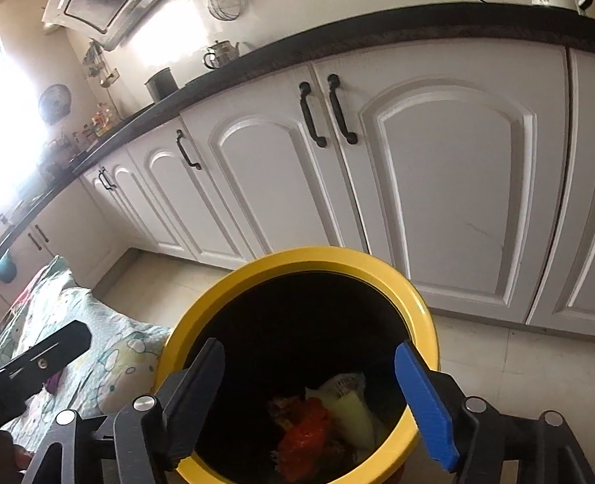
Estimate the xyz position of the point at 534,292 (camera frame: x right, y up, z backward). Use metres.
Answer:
(0.490, -0.092, -0.457)

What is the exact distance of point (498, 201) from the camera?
0.402m

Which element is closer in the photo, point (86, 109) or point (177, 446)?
point (177, 446)

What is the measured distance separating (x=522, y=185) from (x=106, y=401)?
23.84 inches

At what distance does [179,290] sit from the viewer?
1286 millimetres

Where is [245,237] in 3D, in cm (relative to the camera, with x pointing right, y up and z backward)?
(-15.8, 1.6, -88.2)

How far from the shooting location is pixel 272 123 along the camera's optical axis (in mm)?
547

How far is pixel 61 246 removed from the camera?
51.15 inches

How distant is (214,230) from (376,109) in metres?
0.690

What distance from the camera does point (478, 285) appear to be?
53.8 cm

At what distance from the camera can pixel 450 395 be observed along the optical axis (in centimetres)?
7.1

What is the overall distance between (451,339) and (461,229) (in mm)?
338

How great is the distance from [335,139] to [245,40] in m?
0.861

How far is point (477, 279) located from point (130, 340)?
0.617m

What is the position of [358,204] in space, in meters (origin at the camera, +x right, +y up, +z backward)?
(0.122, 0.077, -0.579)

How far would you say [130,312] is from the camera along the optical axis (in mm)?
1304

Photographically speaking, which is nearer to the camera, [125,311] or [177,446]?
[177,446]

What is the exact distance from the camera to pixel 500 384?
508mm

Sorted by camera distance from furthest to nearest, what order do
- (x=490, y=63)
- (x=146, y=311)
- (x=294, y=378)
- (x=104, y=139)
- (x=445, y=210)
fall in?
(x=146, y=311) → (x=104, y=139) → (x=445, y=210) → (x=294, y=378) → (x=490, y=63)

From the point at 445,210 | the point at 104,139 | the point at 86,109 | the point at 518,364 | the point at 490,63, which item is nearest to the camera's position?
the point at 490,63

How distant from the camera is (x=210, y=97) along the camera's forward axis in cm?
56.8

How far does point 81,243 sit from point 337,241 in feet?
5.130

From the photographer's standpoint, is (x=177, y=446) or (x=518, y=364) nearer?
(x=177, y=446)
